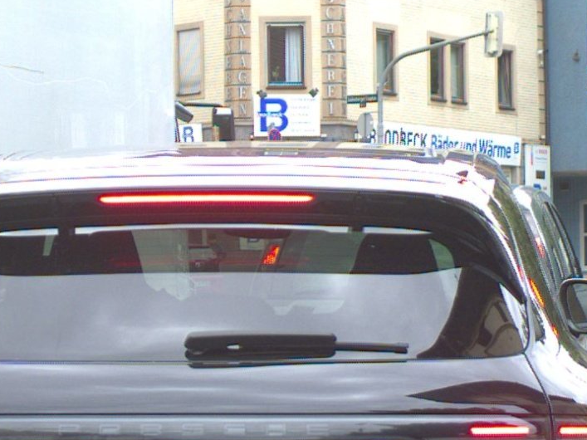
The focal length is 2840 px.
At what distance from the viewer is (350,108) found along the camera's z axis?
227 feet

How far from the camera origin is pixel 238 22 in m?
69.7

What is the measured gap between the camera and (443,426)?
5632 mm

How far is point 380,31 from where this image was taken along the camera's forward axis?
229 feet

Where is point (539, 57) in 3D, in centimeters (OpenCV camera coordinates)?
(668, -437, 7734)

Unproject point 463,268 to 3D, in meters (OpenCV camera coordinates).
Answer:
(0.33, 0.09, 5.53)

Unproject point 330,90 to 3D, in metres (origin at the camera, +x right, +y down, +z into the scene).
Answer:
(0.90, -3.12, 69.07)

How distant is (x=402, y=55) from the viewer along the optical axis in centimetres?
7140

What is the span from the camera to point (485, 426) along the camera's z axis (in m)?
5.62

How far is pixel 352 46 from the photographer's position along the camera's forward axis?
6914cm

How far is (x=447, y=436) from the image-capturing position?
18.6ft

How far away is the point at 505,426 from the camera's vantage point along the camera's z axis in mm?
5568
